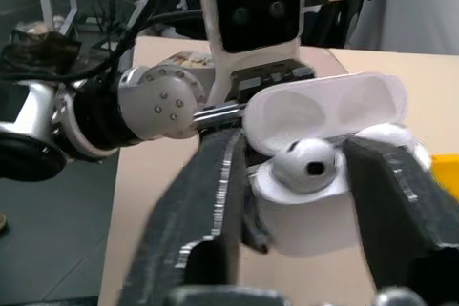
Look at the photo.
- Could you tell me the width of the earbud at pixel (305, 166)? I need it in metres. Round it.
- 0.02 m.
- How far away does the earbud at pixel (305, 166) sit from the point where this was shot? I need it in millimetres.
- 102 mm.
